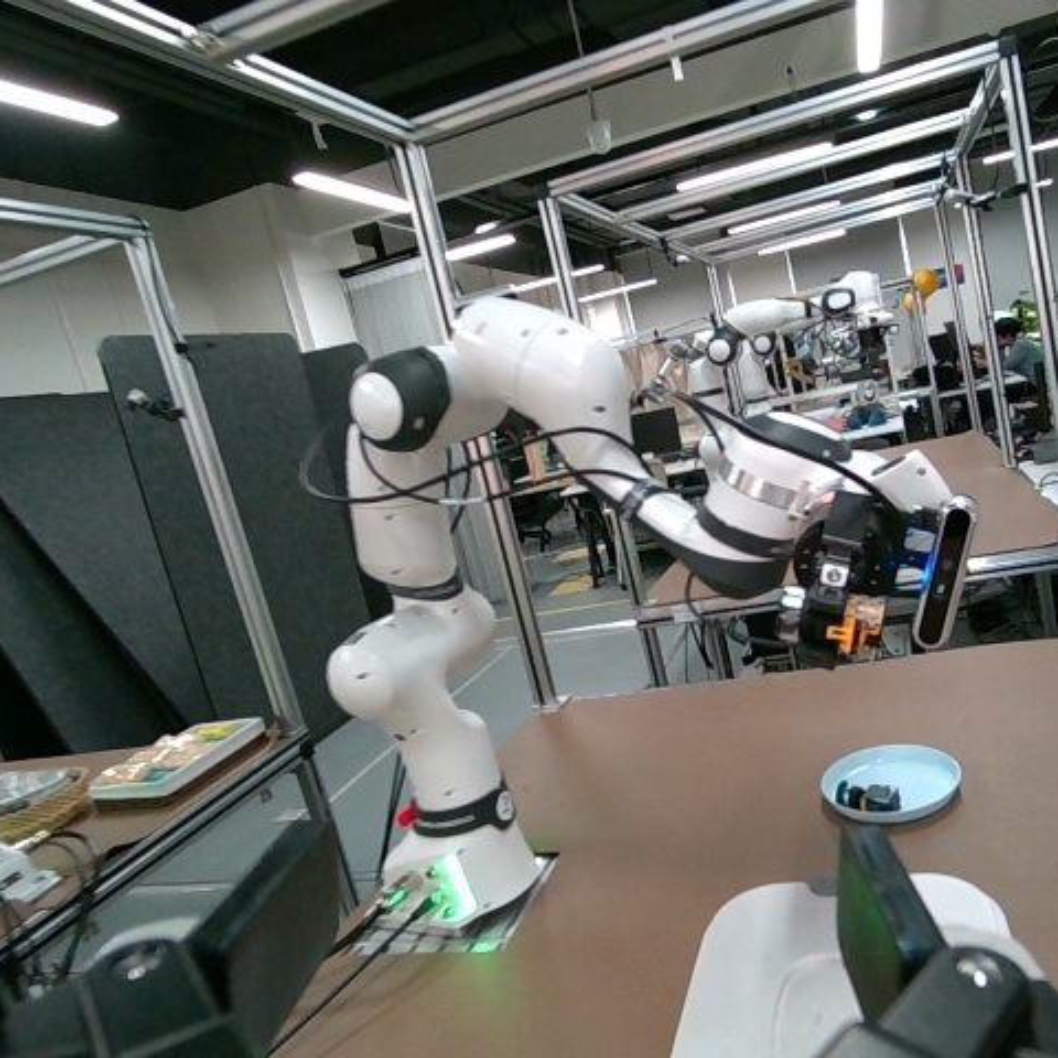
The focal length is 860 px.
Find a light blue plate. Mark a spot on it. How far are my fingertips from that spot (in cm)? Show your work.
Where the fingertips would meet: at (597, 843), depth ≈ 16.4 cm
Light blue plate: at (924, 772), depth ≈ 115.8 cm
Ahead = object depth − fingertip depth = 115.8 − 16.4 = 99.4 cm
Right of the fingertips ≈ 38.0 cm
Down from the fingertips ≈ 26.7 cm
Straight-line distance = √(ahead² + right² + down²) = √(99.4² + 38.0² + 26.7²) = 109.7 cm
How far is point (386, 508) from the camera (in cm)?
98.4
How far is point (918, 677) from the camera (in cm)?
151.6
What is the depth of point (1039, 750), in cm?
117.7
